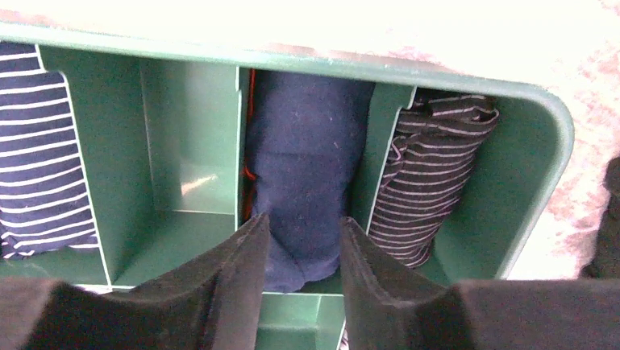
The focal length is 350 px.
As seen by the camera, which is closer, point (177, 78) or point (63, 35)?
point (63, 35)

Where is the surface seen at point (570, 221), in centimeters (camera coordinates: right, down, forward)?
(19.4, 3.5, 25.4)

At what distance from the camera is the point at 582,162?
0.229m

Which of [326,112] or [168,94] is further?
[168,94]

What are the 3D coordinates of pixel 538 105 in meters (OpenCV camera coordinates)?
(0.079, -0.024, 0.120)

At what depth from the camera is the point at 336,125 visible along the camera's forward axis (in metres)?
0.149

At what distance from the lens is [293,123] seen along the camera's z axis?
14.7 cm

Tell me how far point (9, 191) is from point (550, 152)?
0.223 m

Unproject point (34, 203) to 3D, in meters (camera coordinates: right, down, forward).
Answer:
(-0.121, 0.013, 0.154)

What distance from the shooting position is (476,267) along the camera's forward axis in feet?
0.567

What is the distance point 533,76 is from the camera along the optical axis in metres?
0.199

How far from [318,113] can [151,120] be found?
0.348ft

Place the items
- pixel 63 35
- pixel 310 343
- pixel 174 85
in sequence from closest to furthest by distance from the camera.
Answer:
pixel 63 35, pixel 174 85, pixel 310 343

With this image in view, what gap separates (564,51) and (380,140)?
135mm

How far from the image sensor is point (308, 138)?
0.150m

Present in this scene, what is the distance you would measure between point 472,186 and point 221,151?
14.1 cm

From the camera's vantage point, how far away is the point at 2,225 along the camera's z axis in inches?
6.41

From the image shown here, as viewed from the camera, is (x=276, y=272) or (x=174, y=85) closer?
(x=276, y=272)

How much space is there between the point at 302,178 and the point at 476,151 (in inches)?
3.51

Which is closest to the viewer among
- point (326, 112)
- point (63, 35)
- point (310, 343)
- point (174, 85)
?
point (63, 35)

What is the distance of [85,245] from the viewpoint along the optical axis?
17.1 centimetres

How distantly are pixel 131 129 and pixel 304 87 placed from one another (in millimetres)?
96

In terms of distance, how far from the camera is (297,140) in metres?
0.150
